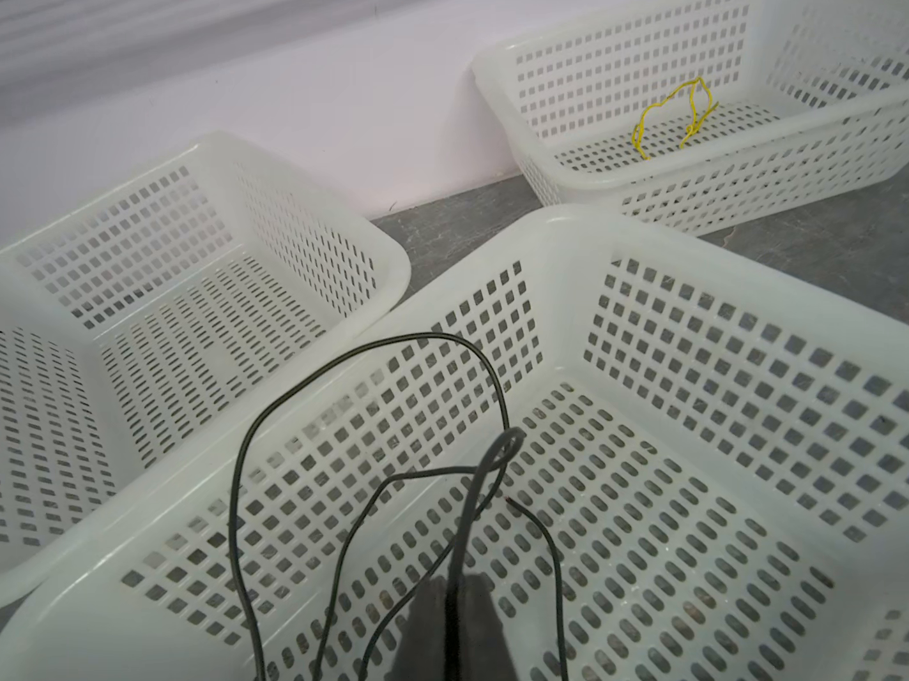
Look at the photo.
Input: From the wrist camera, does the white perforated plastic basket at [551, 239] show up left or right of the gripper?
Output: Right.
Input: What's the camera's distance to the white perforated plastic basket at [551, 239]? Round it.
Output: Roughly 26 cm.
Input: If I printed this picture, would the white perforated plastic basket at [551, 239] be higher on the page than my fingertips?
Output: Yes.
